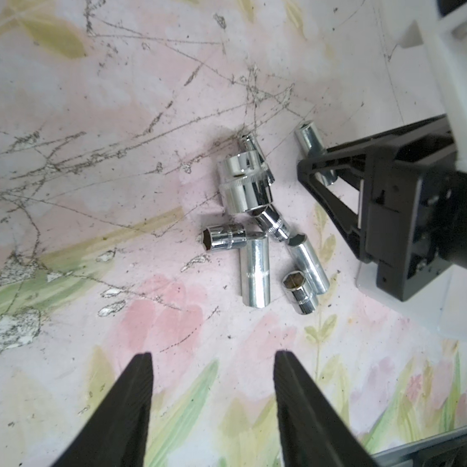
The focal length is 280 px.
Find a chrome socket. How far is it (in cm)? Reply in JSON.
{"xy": [300, 248], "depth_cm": 20.8}
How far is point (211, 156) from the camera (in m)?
0.19
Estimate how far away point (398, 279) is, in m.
0.13
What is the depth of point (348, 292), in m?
0.26
